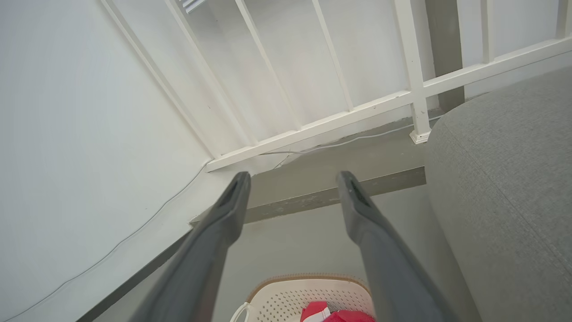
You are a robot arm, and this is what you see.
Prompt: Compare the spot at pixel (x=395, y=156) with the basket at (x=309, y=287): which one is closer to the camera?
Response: basket at (x=309, y=287)

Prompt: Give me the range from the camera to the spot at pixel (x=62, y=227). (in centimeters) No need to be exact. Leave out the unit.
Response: 72

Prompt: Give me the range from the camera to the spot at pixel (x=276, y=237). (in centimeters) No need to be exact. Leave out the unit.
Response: 75

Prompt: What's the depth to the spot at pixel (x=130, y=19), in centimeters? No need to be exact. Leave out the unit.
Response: 69

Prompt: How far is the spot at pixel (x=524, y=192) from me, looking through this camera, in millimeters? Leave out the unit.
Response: 212

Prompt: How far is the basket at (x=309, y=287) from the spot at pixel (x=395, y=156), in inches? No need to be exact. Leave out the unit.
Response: 19

